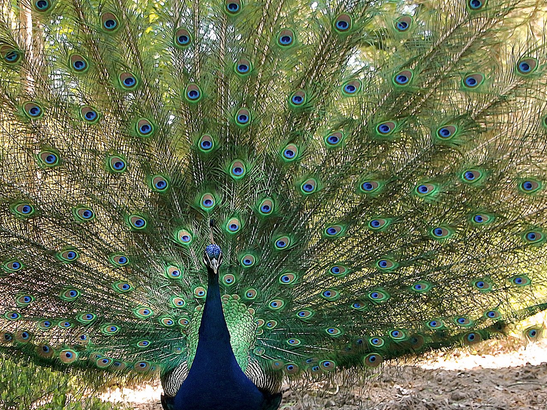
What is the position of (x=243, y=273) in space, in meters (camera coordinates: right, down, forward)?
(-0.19, 0.44, 4.75)

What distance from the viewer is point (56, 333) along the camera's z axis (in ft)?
15.0

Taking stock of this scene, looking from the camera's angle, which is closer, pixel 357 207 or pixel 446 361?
pixel 357 207

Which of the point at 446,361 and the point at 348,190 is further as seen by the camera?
the point at 446,361

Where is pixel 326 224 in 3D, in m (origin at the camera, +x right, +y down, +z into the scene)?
(0.32, 0.12, 4.66)

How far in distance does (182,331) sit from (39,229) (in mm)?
1115

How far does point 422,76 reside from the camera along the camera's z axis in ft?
14.6

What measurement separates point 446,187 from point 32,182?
252 centimetres

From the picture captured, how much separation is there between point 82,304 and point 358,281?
1.73 meters

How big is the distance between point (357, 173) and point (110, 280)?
1.67 meters

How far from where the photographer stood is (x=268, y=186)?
4.67 metres

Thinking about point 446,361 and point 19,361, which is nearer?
point 19,361

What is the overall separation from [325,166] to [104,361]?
6.07 ft

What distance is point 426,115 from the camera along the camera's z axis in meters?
4.49

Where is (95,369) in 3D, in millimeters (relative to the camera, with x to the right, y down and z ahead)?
(-1140, 1052, 4689)

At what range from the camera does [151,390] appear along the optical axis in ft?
25.3

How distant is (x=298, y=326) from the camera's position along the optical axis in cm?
466

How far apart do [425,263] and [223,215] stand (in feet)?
4.15

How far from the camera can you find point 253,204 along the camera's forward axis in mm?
4675

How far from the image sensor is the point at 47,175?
4.58m

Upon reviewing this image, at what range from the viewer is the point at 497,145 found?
14.8ft
